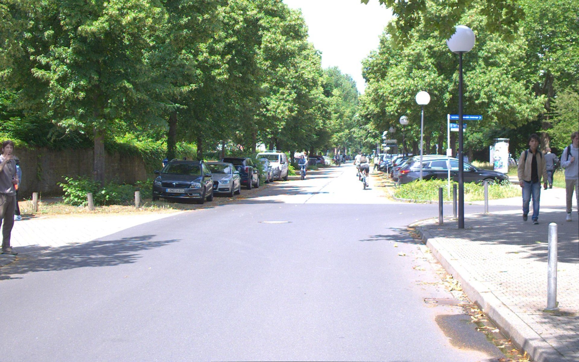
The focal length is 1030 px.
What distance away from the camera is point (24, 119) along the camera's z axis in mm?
35118

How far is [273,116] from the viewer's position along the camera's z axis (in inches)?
2748

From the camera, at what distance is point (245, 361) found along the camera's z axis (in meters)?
7.99

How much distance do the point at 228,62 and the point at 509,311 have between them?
2985cm

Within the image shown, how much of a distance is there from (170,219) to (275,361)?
1774cm

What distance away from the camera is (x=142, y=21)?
27.9 m

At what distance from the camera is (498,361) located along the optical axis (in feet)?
26.5

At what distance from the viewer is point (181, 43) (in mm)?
34972

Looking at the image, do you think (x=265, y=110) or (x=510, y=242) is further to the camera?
(x=265, y=110)

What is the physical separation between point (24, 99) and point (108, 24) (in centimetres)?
970

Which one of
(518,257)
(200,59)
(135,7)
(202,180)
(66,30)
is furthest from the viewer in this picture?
(200,59)

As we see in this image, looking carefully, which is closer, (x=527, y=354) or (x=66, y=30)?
(x=527, y=354)

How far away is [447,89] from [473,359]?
4043 centimetres

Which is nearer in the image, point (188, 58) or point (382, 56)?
point (188, 58)

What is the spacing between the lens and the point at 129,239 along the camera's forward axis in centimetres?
1967

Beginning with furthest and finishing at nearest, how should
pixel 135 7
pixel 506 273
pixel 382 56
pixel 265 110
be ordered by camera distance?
pixel 265 110 → pixel 382 56 → pixel 135 7 → pixel 506 273

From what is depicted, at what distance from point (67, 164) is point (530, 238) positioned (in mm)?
25701

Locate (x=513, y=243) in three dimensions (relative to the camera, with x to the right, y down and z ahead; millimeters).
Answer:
(3716, 1076, 16996)

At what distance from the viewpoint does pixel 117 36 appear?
99.8 ft

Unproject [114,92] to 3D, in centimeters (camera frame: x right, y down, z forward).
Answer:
(-514, -251, 3073)

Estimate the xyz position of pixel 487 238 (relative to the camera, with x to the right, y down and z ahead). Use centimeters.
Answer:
(347, 105, 1792)

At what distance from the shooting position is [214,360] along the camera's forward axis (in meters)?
7.94

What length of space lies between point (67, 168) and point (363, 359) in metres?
33.1
